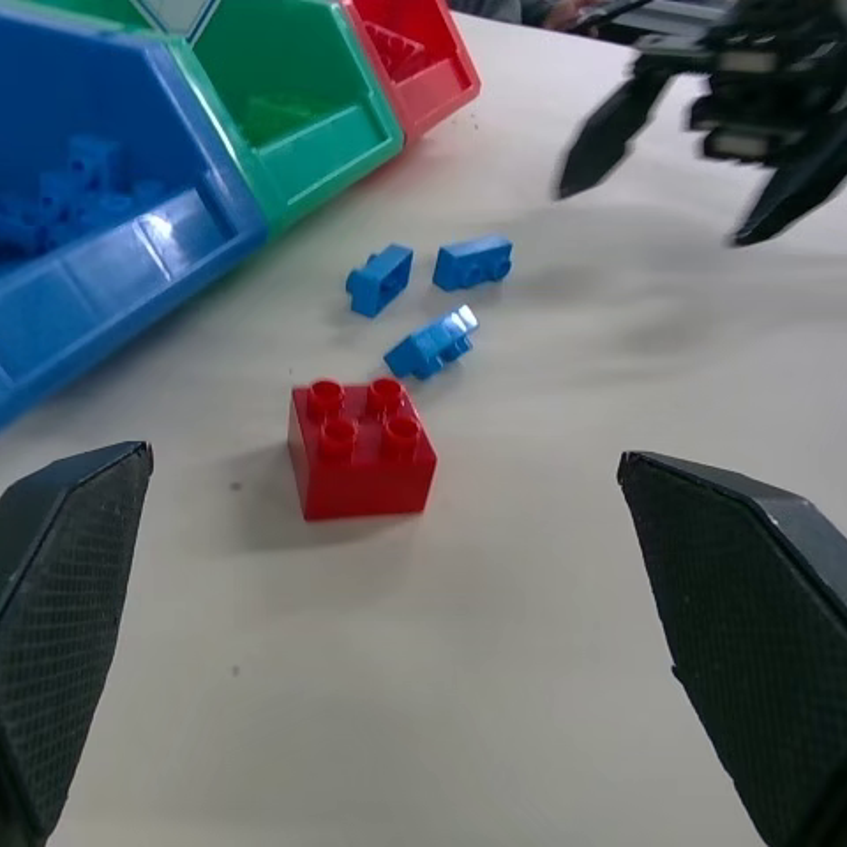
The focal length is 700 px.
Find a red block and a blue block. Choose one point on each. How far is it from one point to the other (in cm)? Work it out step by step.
Red block: pixel (364, 459), depth: about 16.8 cm
Blue block: pixel (376, 283), depth: about 24.4 cm
Offset across the image: about 5.9 cm
Depth offset = 24.4 - 16.8 = 7.6 cm
Distance = sqrt(offset across the image^2 + depth offset^2) = sqrt(5.9^2 + 7.6^2) = 9.6 cm
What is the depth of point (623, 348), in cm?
24.7
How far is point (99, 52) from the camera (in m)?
0.216
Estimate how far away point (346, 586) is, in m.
0.160
